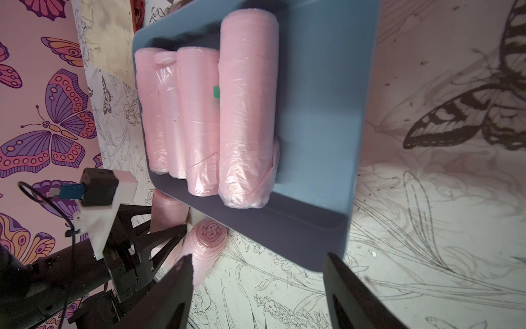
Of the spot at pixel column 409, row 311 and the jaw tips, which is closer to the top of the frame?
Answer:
the jaw tips
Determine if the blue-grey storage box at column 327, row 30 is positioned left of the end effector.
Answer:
no
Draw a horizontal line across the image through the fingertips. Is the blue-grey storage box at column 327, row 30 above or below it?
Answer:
above
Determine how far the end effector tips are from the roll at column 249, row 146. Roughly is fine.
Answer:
approx. 3in
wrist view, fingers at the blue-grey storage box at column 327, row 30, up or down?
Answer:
up
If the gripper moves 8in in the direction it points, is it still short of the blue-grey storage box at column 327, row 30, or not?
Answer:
no
